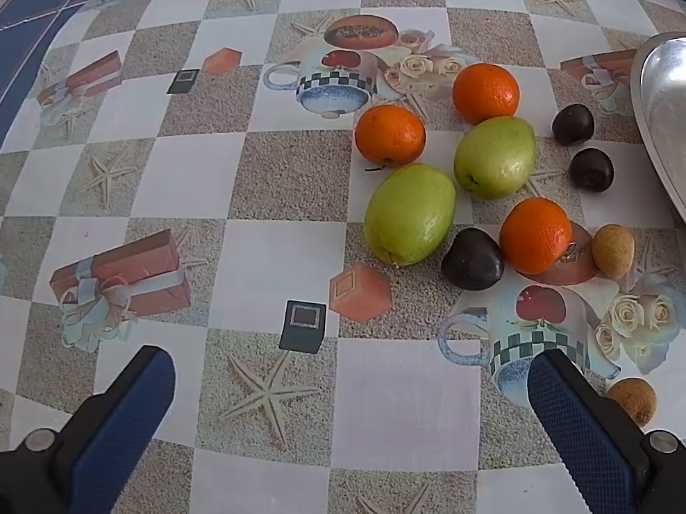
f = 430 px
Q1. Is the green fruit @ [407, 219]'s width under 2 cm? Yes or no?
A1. No.

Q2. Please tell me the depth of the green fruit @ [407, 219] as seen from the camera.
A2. The depth of the green fruit @ [407, 219] is 18.4 cm.

